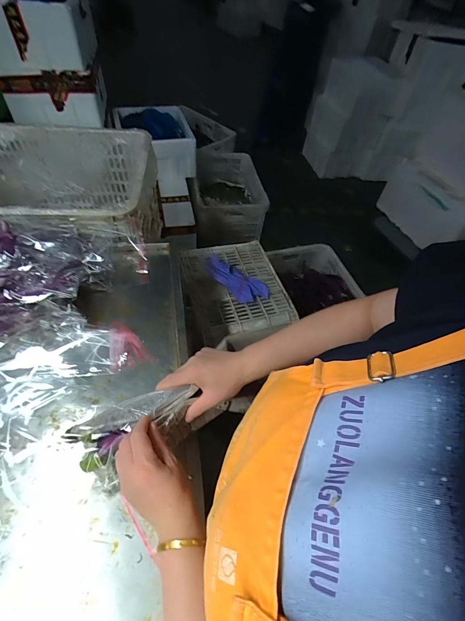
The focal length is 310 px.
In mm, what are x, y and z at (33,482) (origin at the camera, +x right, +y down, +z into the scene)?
(-314, 271, 492)

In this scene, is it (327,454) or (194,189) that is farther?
(194,189)

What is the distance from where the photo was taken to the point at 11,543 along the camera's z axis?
0.443m

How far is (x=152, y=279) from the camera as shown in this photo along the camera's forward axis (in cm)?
78.4

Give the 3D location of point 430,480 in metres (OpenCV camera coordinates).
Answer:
(0.097, 0.084, 0.153)

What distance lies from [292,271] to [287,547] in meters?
1.637

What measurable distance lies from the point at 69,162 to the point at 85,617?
52.41 inches

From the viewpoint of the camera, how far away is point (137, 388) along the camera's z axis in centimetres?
58.9

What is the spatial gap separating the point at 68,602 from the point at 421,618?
480 millimetres

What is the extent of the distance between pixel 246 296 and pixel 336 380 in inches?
32.94

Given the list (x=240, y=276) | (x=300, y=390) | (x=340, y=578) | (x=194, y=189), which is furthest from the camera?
(x=194, y=189)

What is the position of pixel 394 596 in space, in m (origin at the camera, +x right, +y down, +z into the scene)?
(0.075, 0.132, 0.144)

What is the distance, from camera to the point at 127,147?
1164mm

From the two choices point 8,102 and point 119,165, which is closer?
point 119,165

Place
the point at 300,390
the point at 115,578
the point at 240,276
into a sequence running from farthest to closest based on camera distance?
the point at 240,276 > the point at 115,578 > the point at 300,390

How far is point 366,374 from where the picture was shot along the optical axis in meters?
0.233

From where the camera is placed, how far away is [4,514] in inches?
18.08

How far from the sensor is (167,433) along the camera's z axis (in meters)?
0.445

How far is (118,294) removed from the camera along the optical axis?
711 millimetres

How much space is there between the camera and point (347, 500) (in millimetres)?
178

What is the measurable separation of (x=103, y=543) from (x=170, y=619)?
7.78 inches

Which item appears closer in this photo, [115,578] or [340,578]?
[340,578]

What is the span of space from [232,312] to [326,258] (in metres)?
1.095
